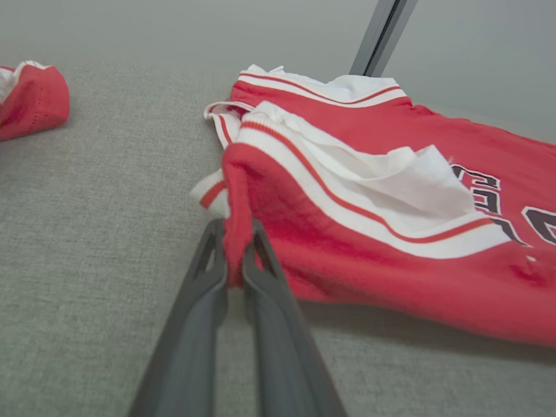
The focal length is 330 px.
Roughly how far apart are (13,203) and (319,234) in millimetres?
146

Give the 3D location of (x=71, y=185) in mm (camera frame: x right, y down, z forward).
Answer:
(-108, -12, 160)

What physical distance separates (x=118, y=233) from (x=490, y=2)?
732 mm

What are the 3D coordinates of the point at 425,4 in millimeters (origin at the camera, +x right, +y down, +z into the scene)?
(258, -358, 587)

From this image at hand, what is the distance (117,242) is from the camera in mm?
143

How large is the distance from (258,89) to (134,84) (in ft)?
0.340

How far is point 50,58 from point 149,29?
0.360 meters

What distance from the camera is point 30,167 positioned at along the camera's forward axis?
162 millimetres

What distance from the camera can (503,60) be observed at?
66.3 cm

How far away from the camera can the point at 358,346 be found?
13.9 centimetres

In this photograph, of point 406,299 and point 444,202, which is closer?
point 406,299

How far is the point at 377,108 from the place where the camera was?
299 millimetres

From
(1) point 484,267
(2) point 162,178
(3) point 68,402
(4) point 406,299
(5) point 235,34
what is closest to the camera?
(3) point 68,402

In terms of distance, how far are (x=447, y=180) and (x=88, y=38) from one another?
2.170 feet

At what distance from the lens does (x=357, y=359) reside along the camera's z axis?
13.5 cm

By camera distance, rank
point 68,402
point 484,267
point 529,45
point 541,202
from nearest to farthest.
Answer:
point 68,402, point 484,267, point 541,202, point 529,45

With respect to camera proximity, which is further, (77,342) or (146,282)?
(146,282)

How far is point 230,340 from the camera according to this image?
0.127 m

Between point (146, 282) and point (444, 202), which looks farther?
point (444, 202)

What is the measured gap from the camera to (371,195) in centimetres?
16.8

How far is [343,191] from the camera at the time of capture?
15.8 cm

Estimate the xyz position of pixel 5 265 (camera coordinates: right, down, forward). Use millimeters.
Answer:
(-113, 24, 123)

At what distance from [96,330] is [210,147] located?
131 mm
